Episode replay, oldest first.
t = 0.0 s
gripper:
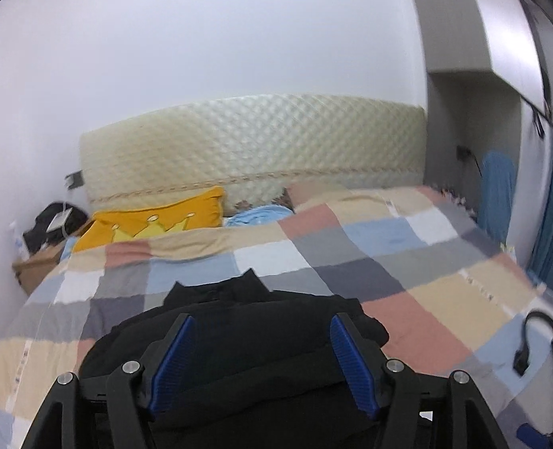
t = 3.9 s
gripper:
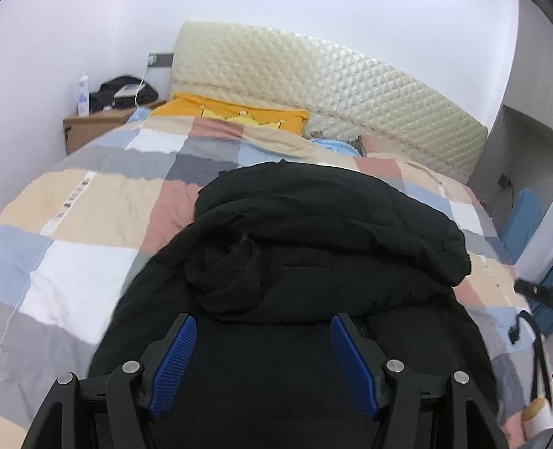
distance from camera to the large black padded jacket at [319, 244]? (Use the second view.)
around 29.9 cm
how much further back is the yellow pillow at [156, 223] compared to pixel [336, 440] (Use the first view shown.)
around 63.4 cm
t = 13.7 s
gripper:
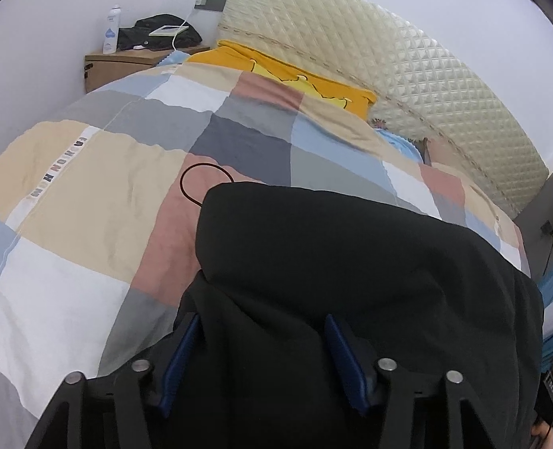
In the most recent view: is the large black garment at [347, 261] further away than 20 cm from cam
no
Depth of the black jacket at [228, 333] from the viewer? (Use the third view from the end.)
around 27.2 cm
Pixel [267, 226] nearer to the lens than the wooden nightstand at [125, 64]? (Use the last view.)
yes
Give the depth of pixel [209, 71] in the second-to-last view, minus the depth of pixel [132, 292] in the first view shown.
41.8 cm
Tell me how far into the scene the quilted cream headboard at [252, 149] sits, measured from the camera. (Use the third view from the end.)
around 102.1 cm
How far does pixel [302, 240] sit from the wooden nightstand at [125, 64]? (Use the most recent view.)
around 99.2 cm
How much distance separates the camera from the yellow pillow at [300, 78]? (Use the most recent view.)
around 68.6 cm
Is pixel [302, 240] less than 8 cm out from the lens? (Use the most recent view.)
no
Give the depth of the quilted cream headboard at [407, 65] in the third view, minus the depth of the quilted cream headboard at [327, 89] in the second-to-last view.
-31.1 cm
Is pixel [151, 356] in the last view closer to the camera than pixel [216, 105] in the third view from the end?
yes
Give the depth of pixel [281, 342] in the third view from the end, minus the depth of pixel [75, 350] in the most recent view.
13.0 cm
